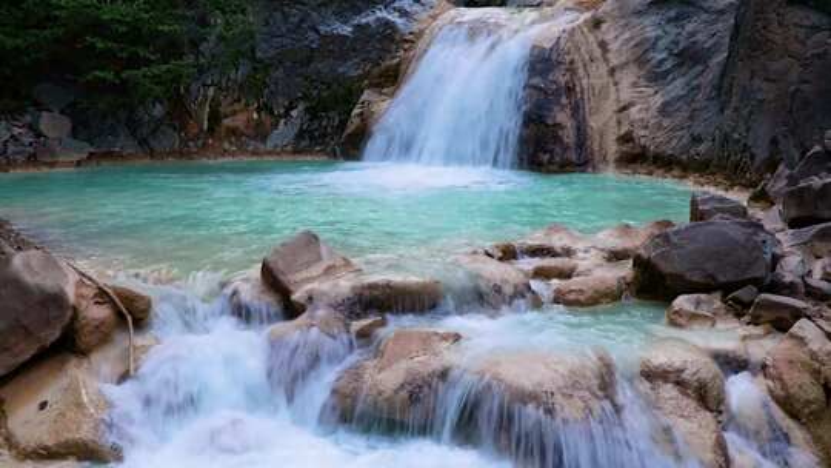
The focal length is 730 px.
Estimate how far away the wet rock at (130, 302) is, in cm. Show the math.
Endpoints: (112, 284), (141, 327)
Actual span ~ 31.6 cm
Span in the image = sqrt((141 - 112)**2 + (327 - 284)**2) = 52 px
Depth = focal length * actual span / span in the image = 730 * 31.6 / 52 = 443.6 cm
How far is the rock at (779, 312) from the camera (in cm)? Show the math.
Endpoints: (753, 301), (807, 315)
Actual span ~ 32.8 cm
Span in the image = sqrt((807 - 753)**2 + (315 - 301)**2) = 56 px
Depth = focal length * actual span / span in the image = 730 * 32.8 / 56 = 427.6 cm
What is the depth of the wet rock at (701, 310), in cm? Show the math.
Endpoints: (666, 316), (729, 313)
Actual span ~ 39.2 cm
Span in the image = sqrt((729 - 666)**2 + (316 - 313)**2) = 63 px
Depth = focal length * actual span / span in the image = 730 * 39.2 / 63 = 454.2 cm
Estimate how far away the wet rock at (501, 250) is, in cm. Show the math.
Endpoints: (484, 253), (518, 249)
Actual span ~ 27.3 cm
Span in the image = sqrt((518 - 484)**2 + (253 - 249)**2) = 34 px
Depth = focal length * actual span / span in the image = 730 * 27.3 / 34 = 586.1 cm
